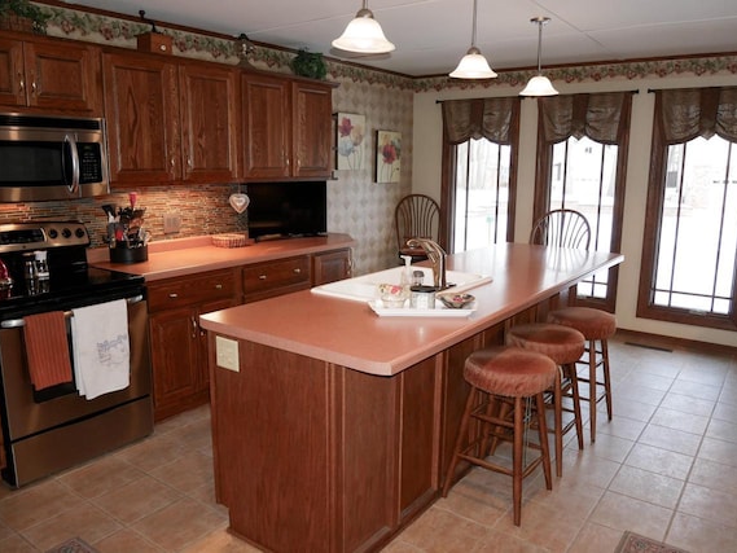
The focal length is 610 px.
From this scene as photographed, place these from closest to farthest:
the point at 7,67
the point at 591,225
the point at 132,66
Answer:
the point at 7,67 < the point at 132,66 < the point at 591,225

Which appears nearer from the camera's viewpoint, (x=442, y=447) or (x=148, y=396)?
(x=442, y=447)

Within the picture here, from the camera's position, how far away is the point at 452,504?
278cm

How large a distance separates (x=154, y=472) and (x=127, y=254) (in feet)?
4.22

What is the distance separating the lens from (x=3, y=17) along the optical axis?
293 cm

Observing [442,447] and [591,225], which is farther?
[591,225]

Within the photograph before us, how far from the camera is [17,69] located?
2.95 metres

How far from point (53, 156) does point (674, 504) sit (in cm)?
347

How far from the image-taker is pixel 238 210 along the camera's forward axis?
14.7ft

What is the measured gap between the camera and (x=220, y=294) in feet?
12.4

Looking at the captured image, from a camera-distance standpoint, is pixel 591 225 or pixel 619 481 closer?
pixel 619 481

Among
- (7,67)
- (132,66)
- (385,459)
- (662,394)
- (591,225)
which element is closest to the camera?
(385,459)

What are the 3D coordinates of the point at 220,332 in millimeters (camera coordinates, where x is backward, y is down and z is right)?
(-2314, 212, -561)

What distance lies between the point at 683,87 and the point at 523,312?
284 cm

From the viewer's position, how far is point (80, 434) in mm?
3096

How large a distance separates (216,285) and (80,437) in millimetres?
1127

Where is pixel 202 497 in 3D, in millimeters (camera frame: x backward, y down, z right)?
(-2832, 1030, -771)

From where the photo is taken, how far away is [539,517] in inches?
105

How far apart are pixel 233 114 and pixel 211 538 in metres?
2.65

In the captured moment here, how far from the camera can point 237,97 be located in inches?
160

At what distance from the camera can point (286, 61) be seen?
4898 millimetres

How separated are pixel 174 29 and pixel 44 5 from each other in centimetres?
85

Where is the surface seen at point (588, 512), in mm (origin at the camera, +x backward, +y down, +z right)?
(-2725, 1058, 989)
